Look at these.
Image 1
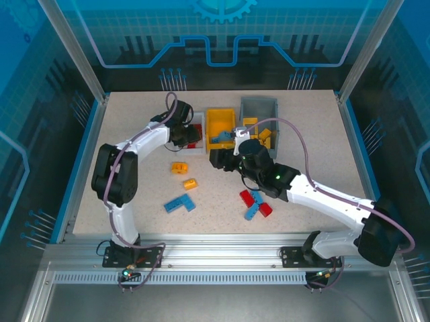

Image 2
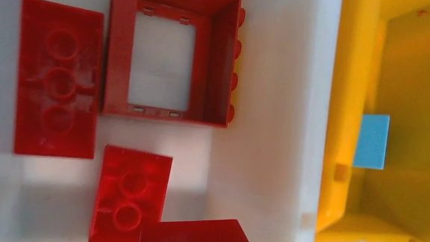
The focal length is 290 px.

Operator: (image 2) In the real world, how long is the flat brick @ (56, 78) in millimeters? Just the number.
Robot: 63
